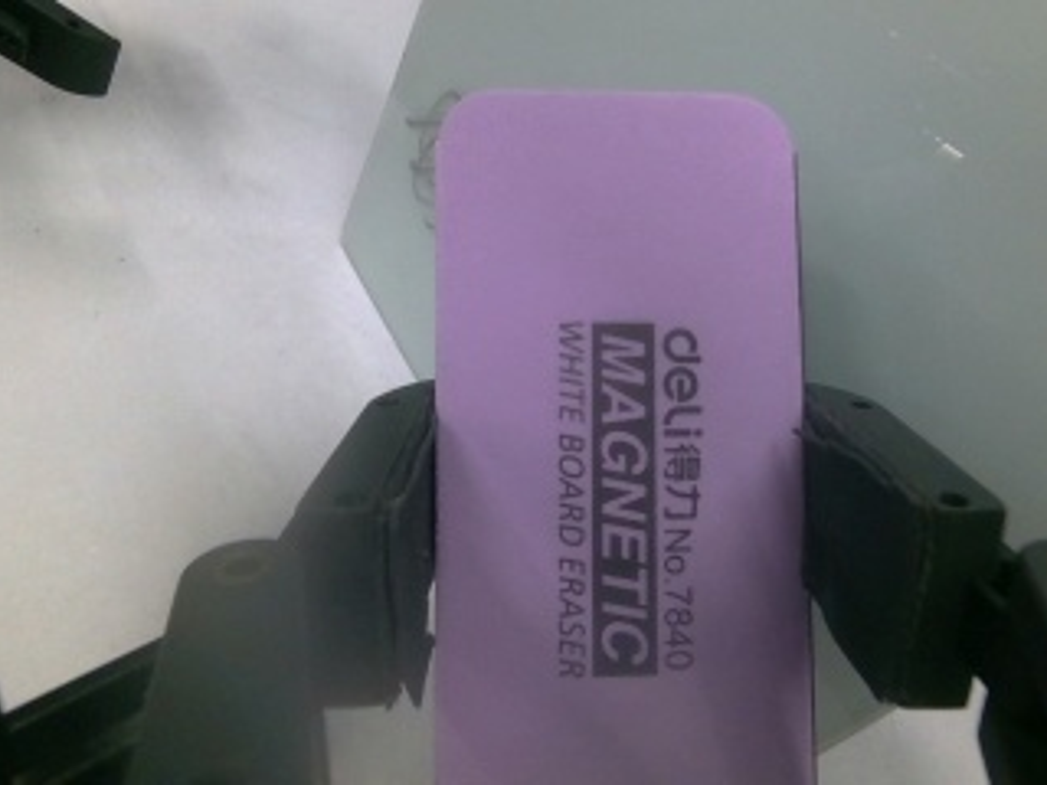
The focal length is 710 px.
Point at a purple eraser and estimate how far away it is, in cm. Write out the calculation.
Location: (626, 675)
Edges: (440, 438), (796, 438)
Size in the image = 796 - 440 = 356 px
Physical size ≈ 4.2 cm
Depth = focal length × physical size / size in the image = 710 × 4.2 / 356 = 8.4 cm
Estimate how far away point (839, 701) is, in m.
0.12
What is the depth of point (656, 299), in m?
0.08
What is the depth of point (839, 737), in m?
0.13
